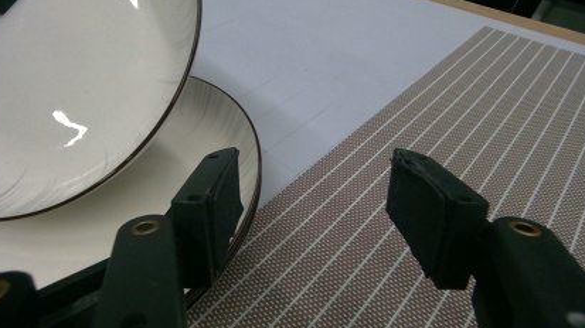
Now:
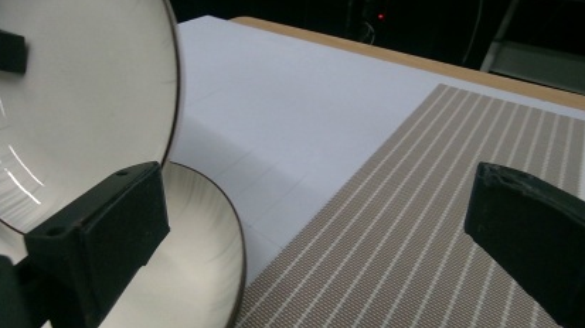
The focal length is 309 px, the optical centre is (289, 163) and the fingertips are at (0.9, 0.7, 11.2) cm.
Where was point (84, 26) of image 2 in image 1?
out of view
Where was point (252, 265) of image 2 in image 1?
[267, 187]
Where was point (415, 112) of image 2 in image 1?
[454, 53]
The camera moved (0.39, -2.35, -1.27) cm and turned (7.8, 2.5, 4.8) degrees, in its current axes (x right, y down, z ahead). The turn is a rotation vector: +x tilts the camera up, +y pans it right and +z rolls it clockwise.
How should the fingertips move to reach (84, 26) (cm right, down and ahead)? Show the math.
Same point in image 1: out of view, so can't triangulate
Depth by eye ≈ 17.2 cm
Right of the camera ≈ -11.6 cm
Down from the camera ≈ -7.8 cm
Offset = (right, down, depth) - fingertips = (-11.6, -7.8, 17.2) - (0.9, 0.7, 11.2) = (-12.5, -8.5, 6.0) cm
Between the fingers? no
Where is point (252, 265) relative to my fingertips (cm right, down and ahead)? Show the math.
Same point in image 1: (267, 187)
Lens distortion: small
Corrected for the turn = (267, 187) rotated by (-7.8, -2.5, -4.8) degrees = (257, 233)
Shift in y = 233 - 265 = -32 px
Pixels from centre = 233 - 163 = 70 px
Depth = (focal length * move down - pixels from centre * move ahead) / shift = (309 * (-2.35) - 70 * (-1.27)) / (-32) = (-726.15 - (-88.9)) / (-32) = -637.25 / (-32) = 19.9 cm
Right of the camera = (x - centre x) * depth / focal length = (252 - 289) * 19.9 / 309 = -2.4 cm
Down from the camera = (y - centre y) * depth / focal length = (265 - 163) * 19.9 / 309 = 6.6 cm
Offset = (right, down, depth) - fingertips = (-2.4, 6.6, 19.9) - (0.9, 0.7, 11.2) = (-3.3, 5.9, 8.7) cm
Between the fingers? no
